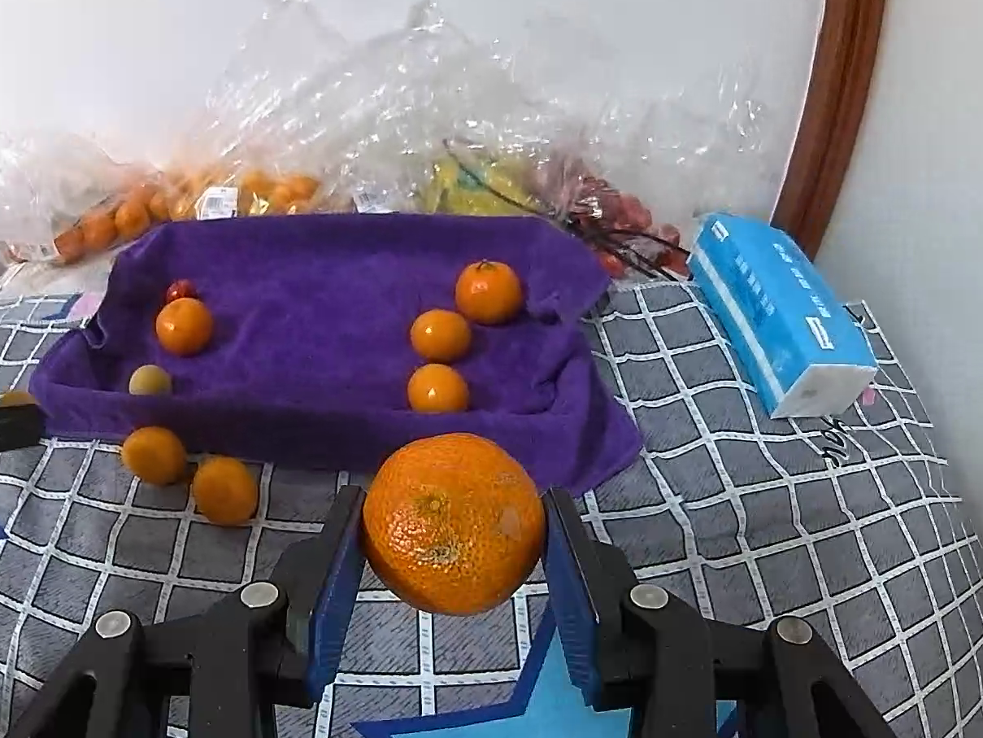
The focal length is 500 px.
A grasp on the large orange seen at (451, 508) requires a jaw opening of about 3.9 centimetres.
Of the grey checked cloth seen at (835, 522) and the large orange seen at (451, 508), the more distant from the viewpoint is the grey checked cloth.
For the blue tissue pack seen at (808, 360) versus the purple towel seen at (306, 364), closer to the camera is the blue tissue pack.
